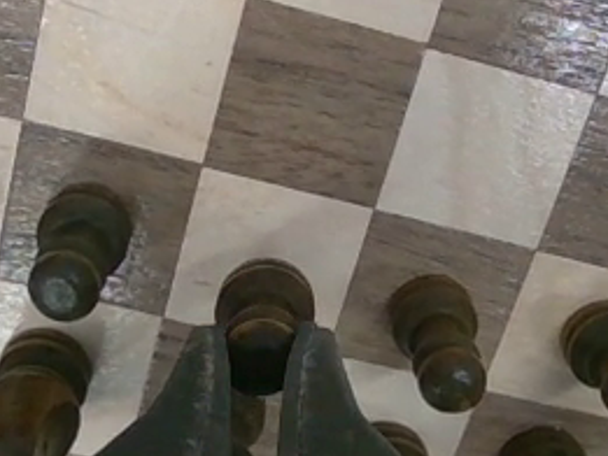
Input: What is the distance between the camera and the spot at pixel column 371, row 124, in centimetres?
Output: 17.0 centimetres
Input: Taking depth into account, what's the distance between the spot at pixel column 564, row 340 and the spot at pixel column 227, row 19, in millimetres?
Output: 85 millimetres
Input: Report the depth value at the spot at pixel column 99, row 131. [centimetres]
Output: 16.9 centimetres
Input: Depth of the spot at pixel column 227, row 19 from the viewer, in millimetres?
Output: 163 millimetres
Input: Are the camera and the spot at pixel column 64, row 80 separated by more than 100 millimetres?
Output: Yes
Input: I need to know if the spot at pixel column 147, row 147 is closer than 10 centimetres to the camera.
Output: No
